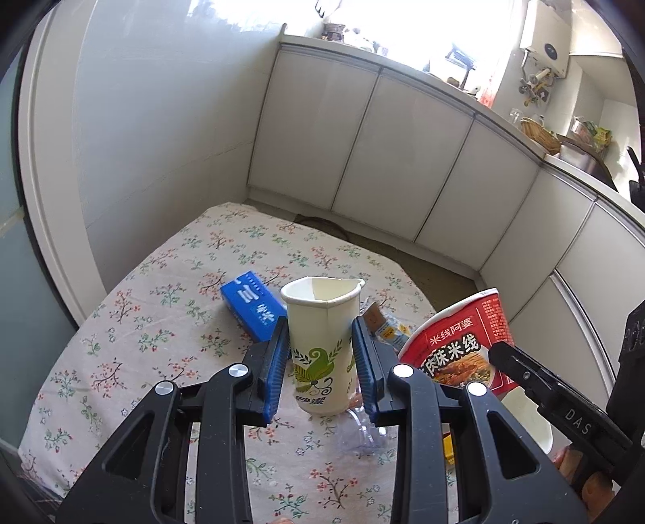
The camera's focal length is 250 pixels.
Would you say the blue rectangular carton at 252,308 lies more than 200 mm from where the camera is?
yes
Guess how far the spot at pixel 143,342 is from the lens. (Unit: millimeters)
It's 245 mm away.
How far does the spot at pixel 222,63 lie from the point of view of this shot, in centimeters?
Somewhere near 46.3 cm.
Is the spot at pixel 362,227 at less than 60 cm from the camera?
no
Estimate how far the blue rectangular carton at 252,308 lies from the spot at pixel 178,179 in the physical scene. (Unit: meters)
The distance is about 0.475 m.
